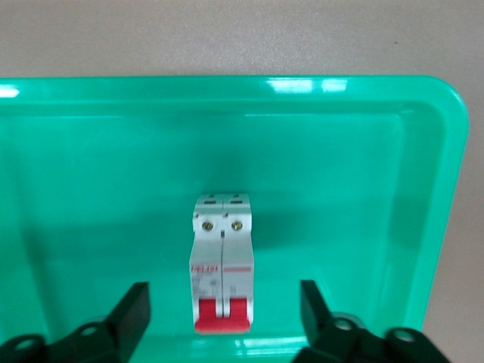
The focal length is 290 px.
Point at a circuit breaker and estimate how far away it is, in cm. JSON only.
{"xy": [221, 265], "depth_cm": 16.1}
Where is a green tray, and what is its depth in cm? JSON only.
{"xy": [228, 88], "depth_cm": 16.7}
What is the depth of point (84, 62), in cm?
18.4
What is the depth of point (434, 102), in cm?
17.2
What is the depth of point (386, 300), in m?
0.236
